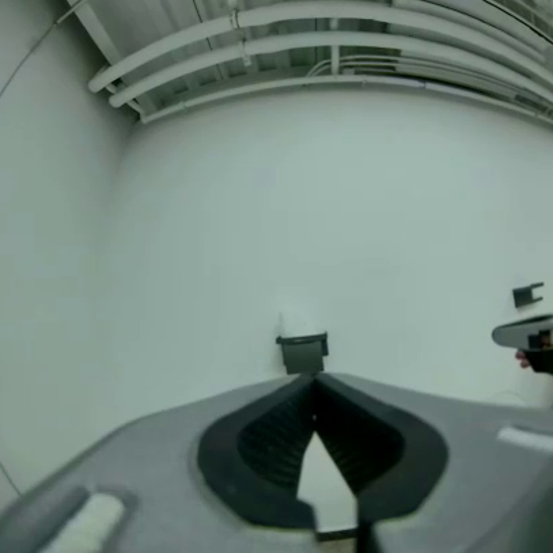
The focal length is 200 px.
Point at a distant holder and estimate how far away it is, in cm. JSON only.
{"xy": [303, 352], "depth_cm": 71.8}
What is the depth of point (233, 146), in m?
1.06
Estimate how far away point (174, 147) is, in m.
1.10
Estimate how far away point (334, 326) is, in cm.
83.1
